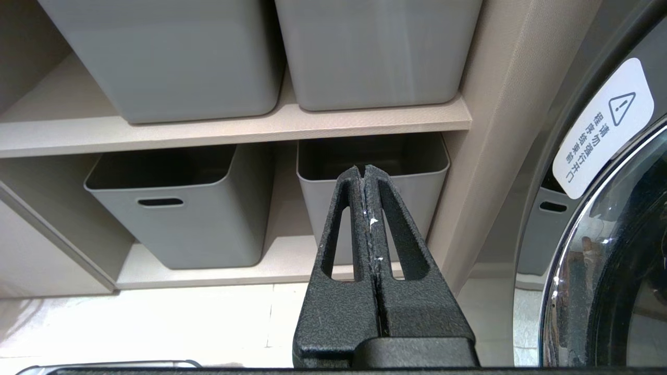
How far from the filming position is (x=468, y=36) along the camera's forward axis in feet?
1.278

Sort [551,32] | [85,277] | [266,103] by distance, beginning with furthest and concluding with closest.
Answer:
1. [85,277]
2. [266,103]
3. [551,32]

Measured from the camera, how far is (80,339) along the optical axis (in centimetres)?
73.5

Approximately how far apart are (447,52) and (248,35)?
0.240 m

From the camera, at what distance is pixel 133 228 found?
0.647 meters

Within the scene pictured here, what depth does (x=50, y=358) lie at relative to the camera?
715 mm

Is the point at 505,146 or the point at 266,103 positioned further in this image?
the point at 266,103

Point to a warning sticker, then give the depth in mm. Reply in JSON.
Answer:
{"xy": [604, 127], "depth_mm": 218}

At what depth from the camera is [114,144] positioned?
1.542ft

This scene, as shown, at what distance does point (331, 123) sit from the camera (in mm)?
467

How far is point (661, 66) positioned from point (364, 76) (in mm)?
295

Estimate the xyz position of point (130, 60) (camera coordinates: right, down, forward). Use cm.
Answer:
(-24.7, -16.0, 40.5)

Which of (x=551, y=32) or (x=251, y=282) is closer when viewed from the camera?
(x=551, y=32)

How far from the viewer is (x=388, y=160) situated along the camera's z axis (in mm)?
842

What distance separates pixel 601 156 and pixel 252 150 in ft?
2.009

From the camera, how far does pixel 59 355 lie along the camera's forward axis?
2.345 ft

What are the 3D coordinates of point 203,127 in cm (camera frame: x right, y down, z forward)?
(-18.5, -9.0, 47.8)

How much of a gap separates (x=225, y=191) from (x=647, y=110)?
21.04 inches
